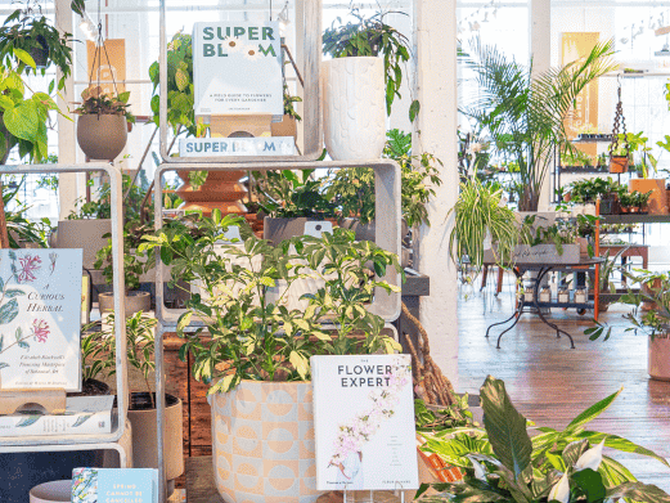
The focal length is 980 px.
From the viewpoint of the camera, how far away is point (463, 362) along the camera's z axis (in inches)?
296

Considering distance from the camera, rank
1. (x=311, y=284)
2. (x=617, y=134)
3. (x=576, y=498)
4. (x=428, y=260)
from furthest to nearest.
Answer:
(x=617, y=134) → (x=428, y=260) → (x=311, y=284) → (x=576, y=498)

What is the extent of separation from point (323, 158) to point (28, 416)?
722mm

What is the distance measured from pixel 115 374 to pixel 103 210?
2.86 m

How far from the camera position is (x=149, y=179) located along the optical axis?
638 centimetres

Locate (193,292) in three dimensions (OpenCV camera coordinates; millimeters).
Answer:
(-294, 85, 2020)

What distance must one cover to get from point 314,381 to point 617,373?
19.4ft

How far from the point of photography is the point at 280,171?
468 cm

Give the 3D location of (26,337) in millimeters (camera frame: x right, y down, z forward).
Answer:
(-574, 161, 1775)

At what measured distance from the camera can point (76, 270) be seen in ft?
5.85

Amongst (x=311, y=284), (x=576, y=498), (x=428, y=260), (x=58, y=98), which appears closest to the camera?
(x=576, y=498)

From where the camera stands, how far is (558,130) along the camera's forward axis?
9.38 meters

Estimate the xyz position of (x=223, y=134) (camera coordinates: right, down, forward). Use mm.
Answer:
(-218, -226, 1892)

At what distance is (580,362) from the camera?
7.60 meters

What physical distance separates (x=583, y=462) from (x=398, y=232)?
674mm

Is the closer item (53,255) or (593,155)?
(53,255)

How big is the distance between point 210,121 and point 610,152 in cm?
1076

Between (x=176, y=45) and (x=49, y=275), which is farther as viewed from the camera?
(x=176, y=45)

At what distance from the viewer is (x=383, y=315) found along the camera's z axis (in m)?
2.12

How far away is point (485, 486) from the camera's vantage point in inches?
65.2

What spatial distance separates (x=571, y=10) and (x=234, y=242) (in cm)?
1634

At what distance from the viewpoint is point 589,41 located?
1557cm

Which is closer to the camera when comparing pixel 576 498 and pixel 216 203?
pixel 576 498
